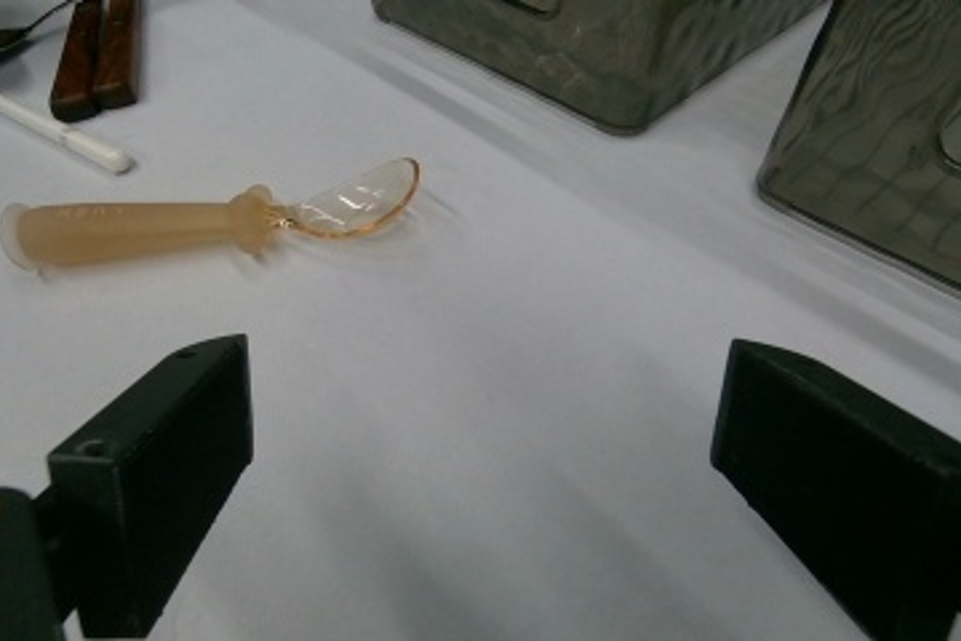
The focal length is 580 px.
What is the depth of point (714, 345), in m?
0.148
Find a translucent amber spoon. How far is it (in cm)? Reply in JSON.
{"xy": [92, 233], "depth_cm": 17.8}
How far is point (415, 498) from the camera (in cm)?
13.2
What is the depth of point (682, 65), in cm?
19.5
